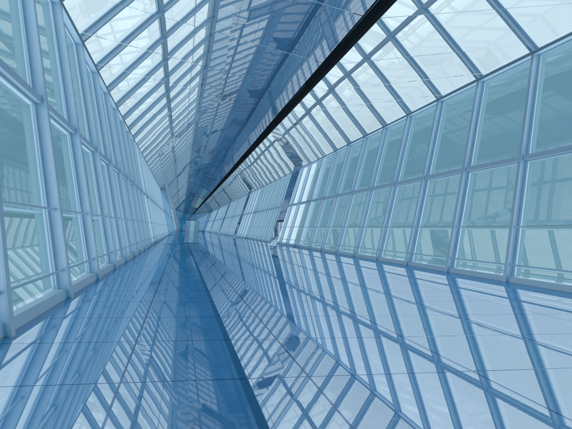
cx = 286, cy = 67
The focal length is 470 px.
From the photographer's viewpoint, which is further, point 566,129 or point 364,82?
point 566,129

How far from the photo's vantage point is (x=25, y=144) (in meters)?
22.5

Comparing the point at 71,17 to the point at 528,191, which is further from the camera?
the point at 528,191

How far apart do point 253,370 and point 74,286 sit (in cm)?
385

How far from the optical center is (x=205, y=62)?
9611 millimetres

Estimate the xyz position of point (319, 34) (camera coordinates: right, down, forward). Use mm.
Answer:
(518, -503, 7253)

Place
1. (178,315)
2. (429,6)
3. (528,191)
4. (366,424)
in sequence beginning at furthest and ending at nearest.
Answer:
(528,191), (429,6), (178,315), (366,424)

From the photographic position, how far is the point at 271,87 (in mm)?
10181

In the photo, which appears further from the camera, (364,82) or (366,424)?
(364,82)

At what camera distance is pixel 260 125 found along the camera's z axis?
539 inches

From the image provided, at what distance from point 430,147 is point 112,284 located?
9.30 metres

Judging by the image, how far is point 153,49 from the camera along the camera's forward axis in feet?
31.4

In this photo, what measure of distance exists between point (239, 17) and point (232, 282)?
4.05m

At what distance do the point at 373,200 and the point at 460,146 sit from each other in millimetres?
10429

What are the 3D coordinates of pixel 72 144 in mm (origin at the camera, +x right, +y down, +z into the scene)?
(-3431, 1253, 7614)

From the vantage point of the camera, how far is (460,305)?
5.42 meters

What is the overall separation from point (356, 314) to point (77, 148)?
5.13 m

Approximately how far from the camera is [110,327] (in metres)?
3.78

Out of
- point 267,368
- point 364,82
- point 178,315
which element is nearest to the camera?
point 267,368

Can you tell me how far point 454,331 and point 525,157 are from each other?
6096mm

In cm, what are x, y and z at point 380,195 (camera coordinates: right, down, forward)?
(681, 925, 3402)

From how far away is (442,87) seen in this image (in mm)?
12137

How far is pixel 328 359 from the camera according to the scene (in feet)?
9.87
